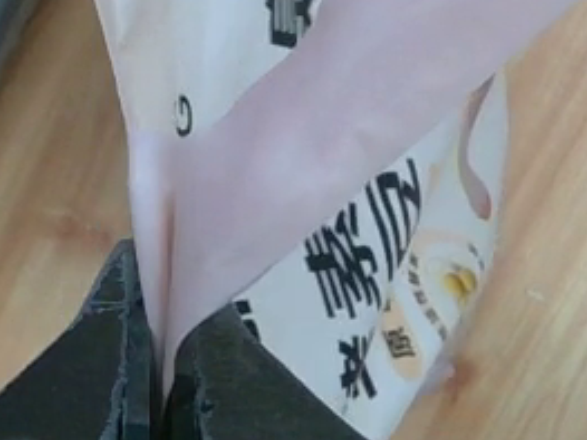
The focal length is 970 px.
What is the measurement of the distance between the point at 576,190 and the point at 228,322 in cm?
30.3

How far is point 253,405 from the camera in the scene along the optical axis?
93 mm

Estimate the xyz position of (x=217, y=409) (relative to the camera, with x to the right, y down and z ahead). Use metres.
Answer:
(-0.007, 0.017, 0.090)

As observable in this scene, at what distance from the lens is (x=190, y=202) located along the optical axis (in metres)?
0.132

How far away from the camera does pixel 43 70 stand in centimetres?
42.6

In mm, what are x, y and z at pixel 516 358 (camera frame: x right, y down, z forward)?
(86, 54, 397)

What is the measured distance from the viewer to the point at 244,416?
0.089 m

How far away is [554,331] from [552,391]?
0.023 m

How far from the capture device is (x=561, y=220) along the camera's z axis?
396 millimetres

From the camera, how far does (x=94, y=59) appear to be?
42.3 centimetres

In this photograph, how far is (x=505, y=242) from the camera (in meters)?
0.399

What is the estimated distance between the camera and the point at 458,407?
0.400m

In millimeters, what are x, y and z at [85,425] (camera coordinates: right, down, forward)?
(-18, 18, 84)

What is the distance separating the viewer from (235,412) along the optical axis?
91mm
